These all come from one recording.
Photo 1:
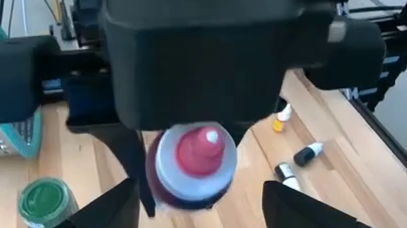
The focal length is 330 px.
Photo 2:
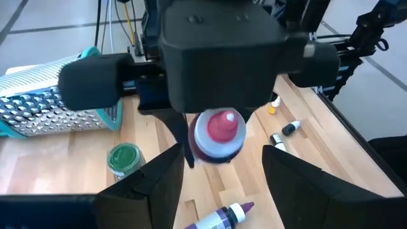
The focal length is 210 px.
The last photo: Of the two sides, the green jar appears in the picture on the left.
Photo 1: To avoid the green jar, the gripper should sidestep right.
